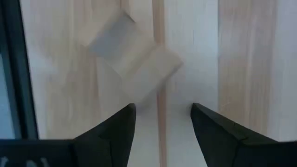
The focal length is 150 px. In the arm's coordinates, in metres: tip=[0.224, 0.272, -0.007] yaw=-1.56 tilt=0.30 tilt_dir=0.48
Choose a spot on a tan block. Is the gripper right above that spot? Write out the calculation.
Tan block: pixel (137, 61)
Going straight down, the gripper lands at: (164, 109)
Gap right in the image ≈ -0.020 m
Gap up in the image ≈ 0.034 m
Image right, in the arm's axes = (cos(yaw), sin(yaw)) = (cos(-1.56), sin(-1.56)) = (0.011, -1.000)
Image up, in the arm's axes = (-sin(yaw), cos(yaw)) = (1.000, 0.011)
Move = gap right * image right + gap up * image up = -0.020 * (0.011, -1.000) + 0.034 * (1.000, 0.011) = (0.034, 0.020) m
Target = tip + move = (0.224, 0.272) + (0.034, 0.020) = (0.258, 0.292) m
Distance to move = sqrt(0.034^2 + 0.020^2) = 0.039 m
Lined up (within 0.02 m)? 0.039 >= 0.02, so no
